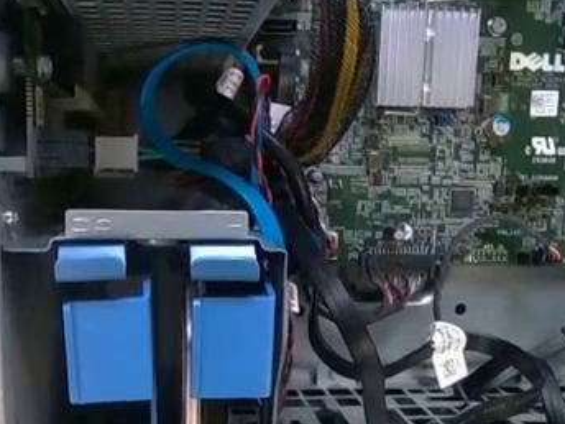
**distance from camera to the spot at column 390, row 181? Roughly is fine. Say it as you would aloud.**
thirty centimetres

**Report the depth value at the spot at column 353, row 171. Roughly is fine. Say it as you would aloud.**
thirty centimetres

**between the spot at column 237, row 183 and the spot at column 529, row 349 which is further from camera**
the spot at column 529, row 349

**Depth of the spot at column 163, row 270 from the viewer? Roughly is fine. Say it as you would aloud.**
seventeen centimetres

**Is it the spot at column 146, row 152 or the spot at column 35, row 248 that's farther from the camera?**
the spot at column 146, row 152

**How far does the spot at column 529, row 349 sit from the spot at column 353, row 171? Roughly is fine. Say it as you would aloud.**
thirteen centimetres

